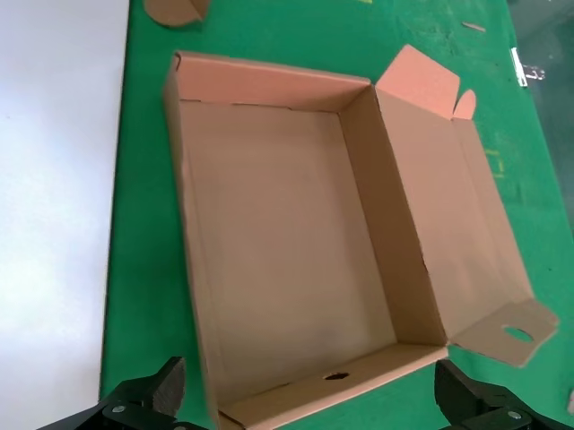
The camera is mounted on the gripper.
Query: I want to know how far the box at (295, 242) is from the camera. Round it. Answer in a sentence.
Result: The distance from the camera to the box at (295, 242) is 12 inches.
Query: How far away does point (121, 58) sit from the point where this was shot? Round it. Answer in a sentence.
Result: Looking through the camera, point (121, 58) is about 10 inches away.
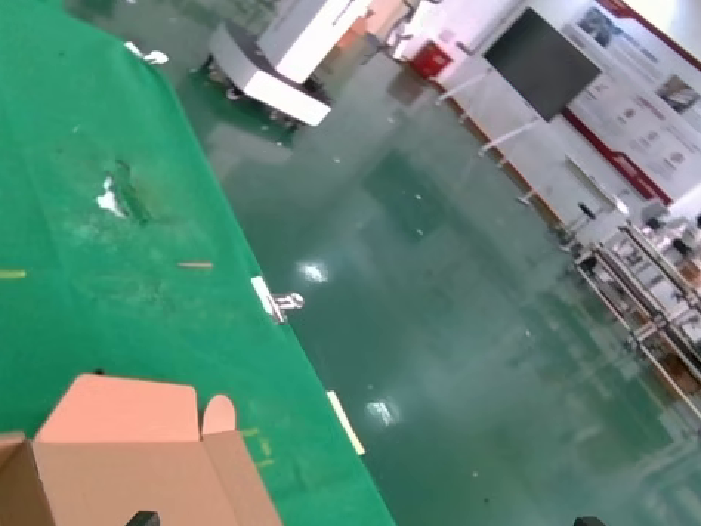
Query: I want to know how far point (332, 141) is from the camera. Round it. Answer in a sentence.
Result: The distance from the camera to point (332, 141) is 154 inches.
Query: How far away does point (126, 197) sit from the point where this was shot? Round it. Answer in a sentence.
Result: Looking through the camera, point (126, 197) is about 27 inches away.
